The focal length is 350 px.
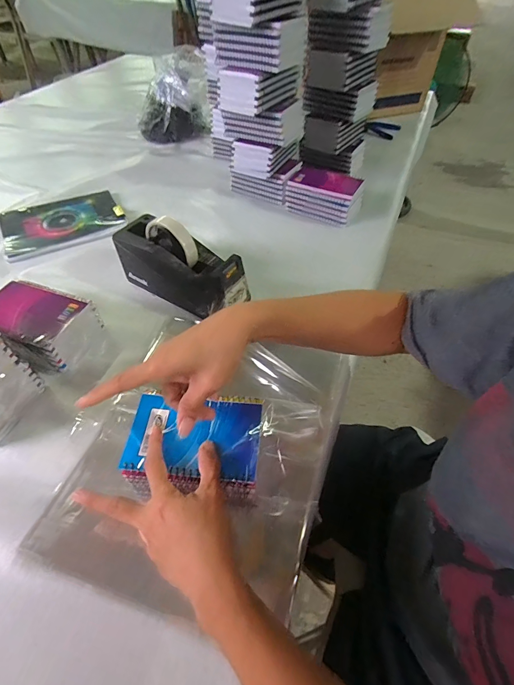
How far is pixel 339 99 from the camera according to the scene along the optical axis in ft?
2.278

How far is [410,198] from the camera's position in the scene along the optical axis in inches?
88.89

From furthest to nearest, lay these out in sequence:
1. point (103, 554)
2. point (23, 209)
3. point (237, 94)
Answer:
point (23, 209) > point (237, 94) > point (103, 554)

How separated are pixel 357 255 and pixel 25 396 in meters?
0.594

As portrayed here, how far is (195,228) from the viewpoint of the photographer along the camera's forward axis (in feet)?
2.286

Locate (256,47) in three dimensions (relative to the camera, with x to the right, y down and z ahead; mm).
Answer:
(0, -460, 547)

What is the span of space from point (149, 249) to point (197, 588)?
408 millimetres

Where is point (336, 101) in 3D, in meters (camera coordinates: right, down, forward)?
(0.158, -0.479, 0.698)

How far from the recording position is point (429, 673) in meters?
0.356

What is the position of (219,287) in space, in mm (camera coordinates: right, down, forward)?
(-50, -73, 470)

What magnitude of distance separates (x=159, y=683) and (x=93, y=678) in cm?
5.4

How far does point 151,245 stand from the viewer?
50.4cm

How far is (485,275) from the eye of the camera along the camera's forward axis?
1.784 m

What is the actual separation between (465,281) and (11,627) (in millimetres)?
1989

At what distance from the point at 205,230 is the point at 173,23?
213.5 centimetres

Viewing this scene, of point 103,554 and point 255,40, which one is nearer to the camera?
point 103,554

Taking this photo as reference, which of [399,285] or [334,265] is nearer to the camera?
[334,265]

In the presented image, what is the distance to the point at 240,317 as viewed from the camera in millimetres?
308

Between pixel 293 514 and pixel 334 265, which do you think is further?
pixel 334 265

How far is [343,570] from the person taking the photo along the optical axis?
1.799 feet

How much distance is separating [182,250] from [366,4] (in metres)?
0.532

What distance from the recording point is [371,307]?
1.187ft

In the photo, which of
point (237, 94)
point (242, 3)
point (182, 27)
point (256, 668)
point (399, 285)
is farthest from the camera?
point (182, 27)
